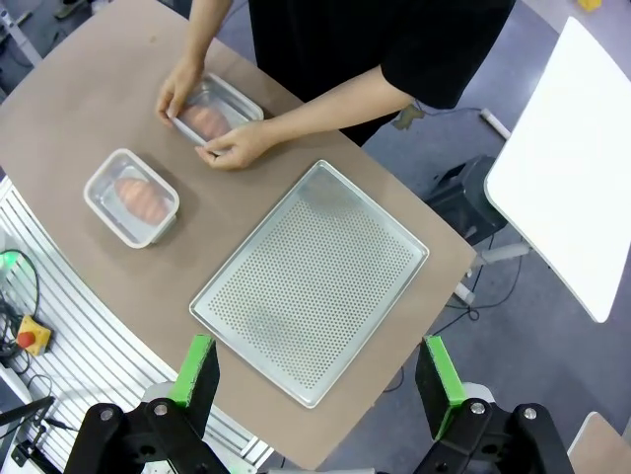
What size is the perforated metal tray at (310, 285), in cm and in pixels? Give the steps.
Real size ~ 40.7 cm
Opposite edges: (247, 361), (377, 205)
Size in the image = sqrt((377 - 247)**2 + (361 - 205)**2) = 203 px
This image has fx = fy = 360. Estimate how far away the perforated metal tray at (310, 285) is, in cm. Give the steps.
Depth = focal length * real size / size in the image = 360 * 40.7 / 203 = 72.2 cm
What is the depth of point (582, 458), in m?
0.813
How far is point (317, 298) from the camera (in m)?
0.686
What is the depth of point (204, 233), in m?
0.676
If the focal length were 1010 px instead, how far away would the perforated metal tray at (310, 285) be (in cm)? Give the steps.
Depth = focal length * real size / size in the image = 1010 * 40.7 / 203 = 202.5 cm
